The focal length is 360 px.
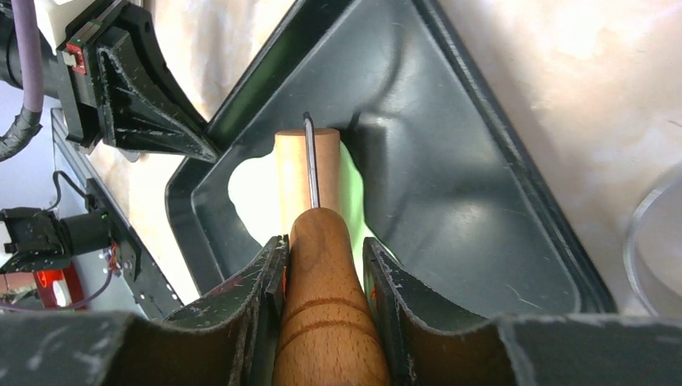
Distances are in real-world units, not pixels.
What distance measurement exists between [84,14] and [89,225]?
435 millimetres

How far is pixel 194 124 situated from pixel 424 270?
21.2 centimetres

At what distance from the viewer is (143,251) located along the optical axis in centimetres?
52.5

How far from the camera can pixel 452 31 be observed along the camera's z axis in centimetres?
15.8

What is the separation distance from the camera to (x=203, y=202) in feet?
1.23

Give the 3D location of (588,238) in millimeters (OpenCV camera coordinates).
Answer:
(111, 21, 157)

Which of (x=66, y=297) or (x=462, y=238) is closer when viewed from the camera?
(x=462, y=238)

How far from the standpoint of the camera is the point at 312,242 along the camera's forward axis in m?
0.12

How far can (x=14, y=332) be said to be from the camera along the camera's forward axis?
0.109 feet

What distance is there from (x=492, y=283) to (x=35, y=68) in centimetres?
23.9

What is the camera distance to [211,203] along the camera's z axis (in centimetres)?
36.6

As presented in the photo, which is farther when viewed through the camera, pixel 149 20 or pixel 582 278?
pixel 149 20

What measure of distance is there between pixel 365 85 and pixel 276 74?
74 millimetres

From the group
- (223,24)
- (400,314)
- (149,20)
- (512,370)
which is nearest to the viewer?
(512,370)

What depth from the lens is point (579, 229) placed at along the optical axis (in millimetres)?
159

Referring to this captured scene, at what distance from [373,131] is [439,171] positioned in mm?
49

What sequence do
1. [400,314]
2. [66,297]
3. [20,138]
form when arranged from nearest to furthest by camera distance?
1. [400,314]
2. [20,138]
3. [66,297]

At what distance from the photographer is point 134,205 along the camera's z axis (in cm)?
51.4

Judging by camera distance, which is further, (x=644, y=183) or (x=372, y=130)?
(x=372, y=130)

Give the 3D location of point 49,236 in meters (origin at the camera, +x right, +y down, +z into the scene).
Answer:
(-0.410, 0.061, 0.491)

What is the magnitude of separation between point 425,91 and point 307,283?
0.14 m

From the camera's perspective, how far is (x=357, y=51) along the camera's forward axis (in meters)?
0.21

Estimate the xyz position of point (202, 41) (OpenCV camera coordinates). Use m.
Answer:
(-0.125, -0.137, 0.318)
